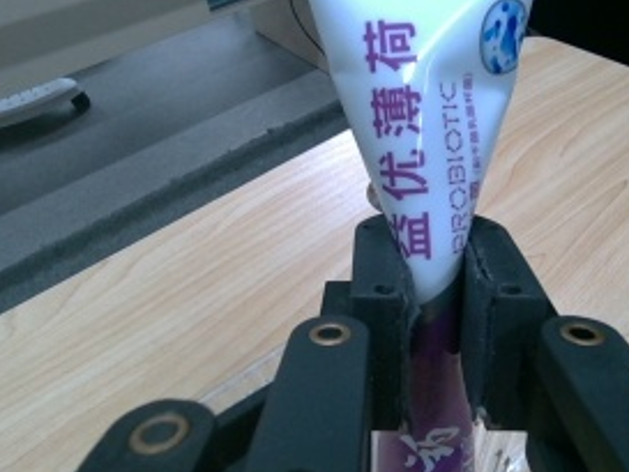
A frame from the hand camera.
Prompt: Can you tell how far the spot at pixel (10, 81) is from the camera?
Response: About 110.6 cm.

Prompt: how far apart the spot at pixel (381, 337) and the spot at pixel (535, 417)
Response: About 2.7 cm.

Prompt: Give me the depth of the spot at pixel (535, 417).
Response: About 7.4 cm.

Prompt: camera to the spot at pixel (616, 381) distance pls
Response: About 5.8 cm.

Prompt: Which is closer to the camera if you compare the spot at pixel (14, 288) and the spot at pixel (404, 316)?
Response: The spot at pixel (404, 316).

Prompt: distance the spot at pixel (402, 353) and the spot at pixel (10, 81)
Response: About 125.8 cm.

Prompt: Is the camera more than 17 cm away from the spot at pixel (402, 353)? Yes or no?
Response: No.

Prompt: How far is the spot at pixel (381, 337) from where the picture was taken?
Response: About 7.8 cm.

